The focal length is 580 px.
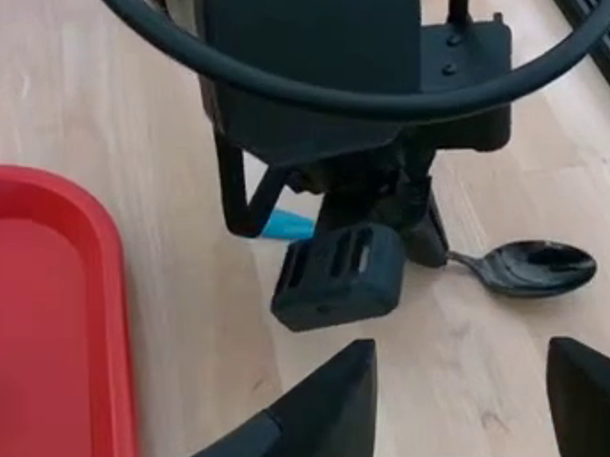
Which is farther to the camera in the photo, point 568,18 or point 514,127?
point 568,18

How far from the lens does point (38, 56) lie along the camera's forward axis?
40.2cm

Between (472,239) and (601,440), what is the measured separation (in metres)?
0.267

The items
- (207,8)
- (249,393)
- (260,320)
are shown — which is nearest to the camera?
(207,8)

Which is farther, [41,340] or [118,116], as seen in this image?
[118,116]

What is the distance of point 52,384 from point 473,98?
0.777 ft

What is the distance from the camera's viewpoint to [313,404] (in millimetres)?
76

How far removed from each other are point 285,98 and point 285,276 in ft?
0.384

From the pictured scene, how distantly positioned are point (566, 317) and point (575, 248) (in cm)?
4.2

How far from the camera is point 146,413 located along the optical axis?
272mm

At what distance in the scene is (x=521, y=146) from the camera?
0.379 meters

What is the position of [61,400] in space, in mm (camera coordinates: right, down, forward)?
(-108, 78, 275)

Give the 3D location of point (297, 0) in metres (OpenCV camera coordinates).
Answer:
(-0.001, -0.053, 0.140)

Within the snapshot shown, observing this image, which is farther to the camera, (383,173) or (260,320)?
(260,320)

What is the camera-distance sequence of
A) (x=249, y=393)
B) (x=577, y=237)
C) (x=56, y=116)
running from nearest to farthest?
(x=249, y=393) → (x=577, y=237) → (x=56, y=116)

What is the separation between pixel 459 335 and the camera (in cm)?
29.7

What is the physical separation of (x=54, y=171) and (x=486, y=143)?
0.793 ft

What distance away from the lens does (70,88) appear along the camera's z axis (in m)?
0.389

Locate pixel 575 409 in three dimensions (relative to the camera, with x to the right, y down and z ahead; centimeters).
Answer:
(4.2, 2.8, 8.3)

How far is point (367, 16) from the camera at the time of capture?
0.145 meters

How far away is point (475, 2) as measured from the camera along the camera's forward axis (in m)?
0.470

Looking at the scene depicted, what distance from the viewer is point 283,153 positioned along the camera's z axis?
0.156 meters
